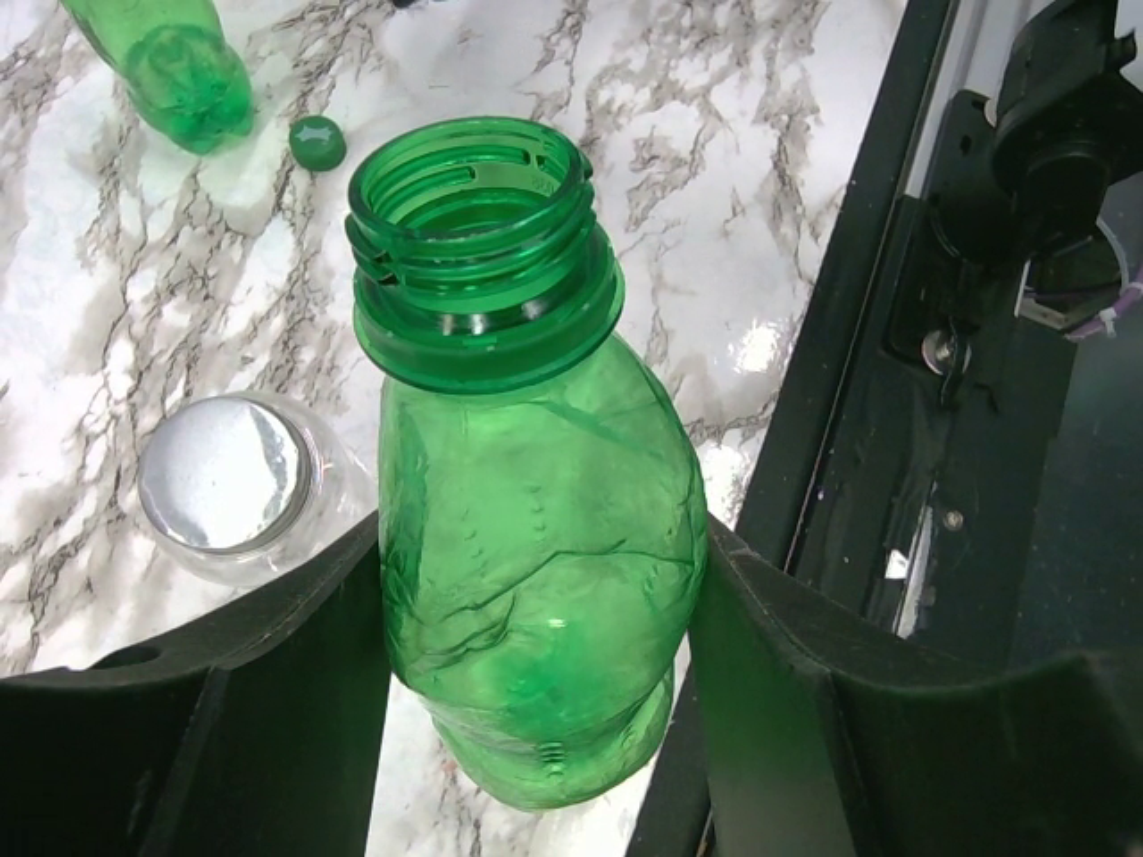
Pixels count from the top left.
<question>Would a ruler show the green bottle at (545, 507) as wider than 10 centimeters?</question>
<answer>no</answer>
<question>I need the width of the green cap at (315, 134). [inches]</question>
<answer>1.2 inches</answer>
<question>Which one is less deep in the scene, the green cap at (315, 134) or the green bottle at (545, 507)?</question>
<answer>the green bottle</answer>
